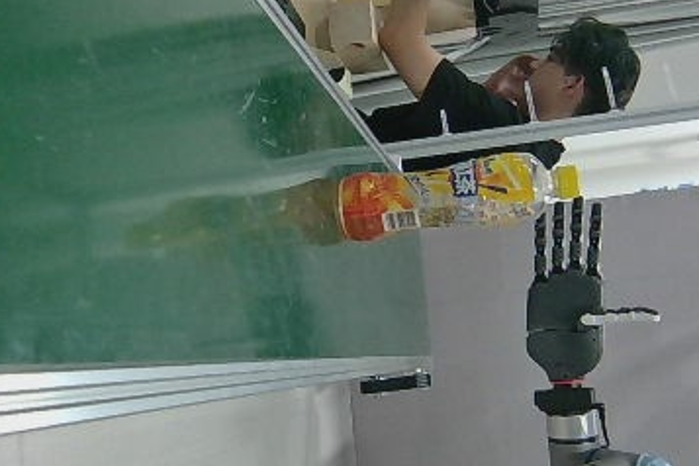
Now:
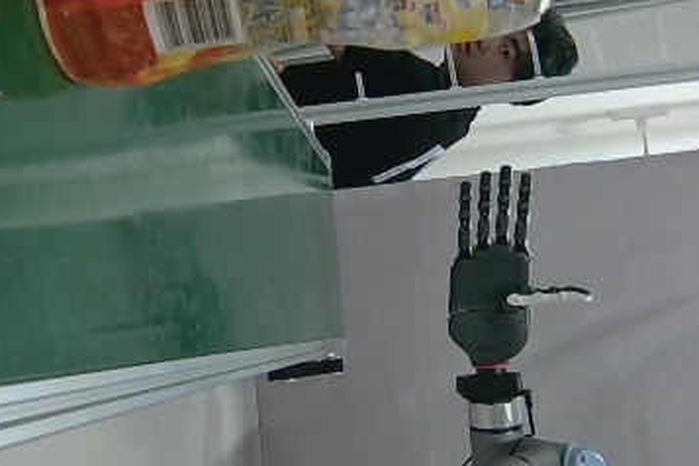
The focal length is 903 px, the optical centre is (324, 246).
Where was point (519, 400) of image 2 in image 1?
[594, 413]
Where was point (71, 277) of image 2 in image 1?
[222, 291]
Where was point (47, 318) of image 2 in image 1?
[209, 318]
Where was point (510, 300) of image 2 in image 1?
[583, 320]
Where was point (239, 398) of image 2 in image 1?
[336, 412]
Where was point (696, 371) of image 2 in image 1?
out of view
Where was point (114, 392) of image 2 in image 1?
[249, 375]
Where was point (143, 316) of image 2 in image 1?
[267, 322]
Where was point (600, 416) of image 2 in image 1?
[678, 431]
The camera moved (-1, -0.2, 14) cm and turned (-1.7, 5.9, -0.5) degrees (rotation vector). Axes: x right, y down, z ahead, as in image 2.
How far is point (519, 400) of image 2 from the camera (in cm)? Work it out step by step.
Match in image 1: (594, 413)
Lens distortion: small
Without the rotation = (594, 413) rotated by (1.7, -5.9, 0.5) degrees = (493, 384)
Shift in x = 493 − 519 = -26 px
Pixels from centre = 493 − 324 = 169 px
Depth = (focal length × move right − pixels from centre × move ahead) / shift = (903 × (-1) − 169 × 14) / (-26) = (-903 − 2366) / (-26) = -3269 / (-26) = 125.7 cm
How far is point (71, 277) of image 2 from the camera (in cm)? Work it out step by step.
Match in image 1: (222, 291)
Lens distortion: small
Without the rotation = (222, 291) rotated by (1.7, -5.9, 0.5) degrees = (126, 263)
Shift in x = 126 − 71 = 55 px
Pixels from centre = 126 − 324 = -198 px
Depth = (focal length × move right − pixels from centre × move ahead) / shift = (903 × (-1) − (-198) × 14) / 55 = (-903 − (-2772)) / 55 = 1869 / 55 = 34.0 cm
